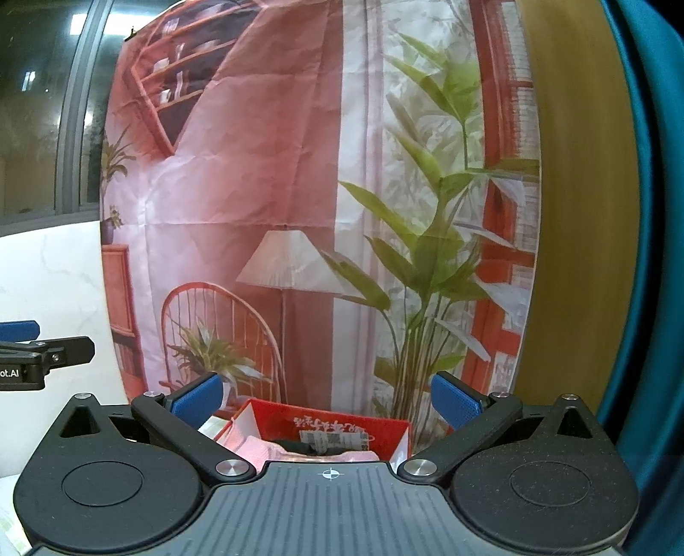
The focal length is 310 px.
Input: In terms of distance to the camera, which is greater: point <555, 366> or point <298, 78>? Tell me briefly.
Output: The farther one is point <298, 78>.
Input: How far is point <534, 362> from me, looking through this camera (m)? Tell me briefly.
Output: Its depth is about 0.538 meters.
Input: Report the depth value at point <405, 294>. Give it in m. Tell me briefly.
Output: About 0.613 meters from the camera.
Input: Which is closer to where the photo was taken from, point <252, 28> or point <500, 414>? Tell me briefly.
Output: Going with point <500, 414>.
Input: Would you say point <443, 450> sits under 0.1 meters away from the camera?
Output: yes
Input: Tell me the distance between point <534, 362> and point <298, 78>. Give it in m. Tell me briefly.
Output: It's about 0.769 meters.
